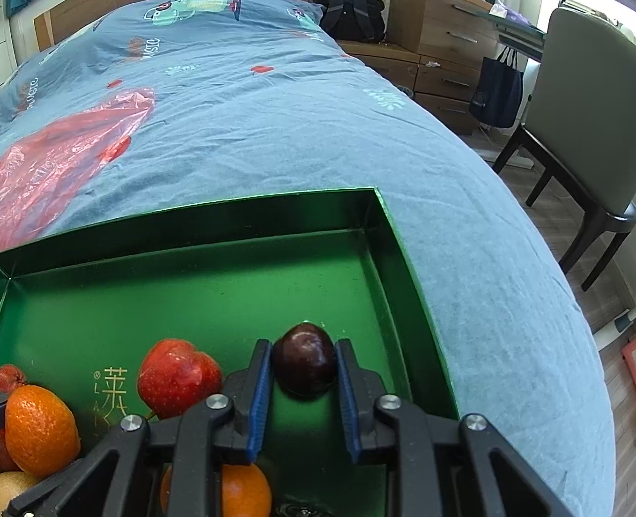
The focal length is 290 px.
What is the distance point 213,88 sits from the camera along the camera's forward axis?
13.66 inches

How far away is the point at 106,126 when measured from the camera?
0.904 ft

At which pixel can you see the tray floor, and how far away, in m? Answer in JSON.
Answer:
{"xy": [199, 296], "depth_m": 0.140}

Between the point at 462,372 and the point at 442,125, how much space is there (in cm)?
31.8

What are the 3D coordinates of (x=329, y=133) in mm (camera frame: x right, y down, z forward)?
(11, -114, 246)

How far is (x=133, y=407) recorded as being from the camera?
101 millimetres

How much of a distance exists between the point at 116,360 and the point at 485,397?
0.181 metres

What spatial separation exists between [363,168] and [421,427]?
0.186m

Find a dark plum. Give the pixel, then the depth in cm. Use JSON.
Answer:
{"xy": [305, 365], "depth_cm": 10.2}

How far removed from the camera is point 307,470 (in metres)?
0.093

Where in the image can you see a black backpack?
(349,5)

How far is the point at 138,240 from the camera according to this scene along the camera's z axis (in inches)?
5.71

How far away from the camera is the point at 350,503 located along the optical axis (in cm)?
8.4

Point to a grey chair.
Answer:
[592, 113]

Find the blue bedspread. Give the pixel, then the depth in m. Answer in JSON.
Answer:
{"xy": [264, 113], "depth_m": 0.276}

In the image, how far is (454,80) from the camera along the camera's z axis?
1.136 m

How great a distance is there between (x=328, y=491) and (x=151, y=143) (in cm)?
31.2

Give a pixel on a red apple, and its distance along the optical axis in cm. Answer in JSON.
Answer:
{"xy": [178, 378], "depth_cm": 8.7}

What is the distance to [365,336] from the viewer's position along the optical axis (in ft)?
0.429

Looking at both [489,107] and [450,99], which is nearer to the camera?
[489,107]

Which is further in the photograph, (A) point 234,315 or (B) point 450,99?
(B) point 450,99

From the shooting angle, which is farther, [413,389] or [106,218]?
[106,218]

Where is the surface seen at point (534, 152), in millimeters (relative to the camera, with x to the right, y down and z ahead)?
(616, -306, 606)
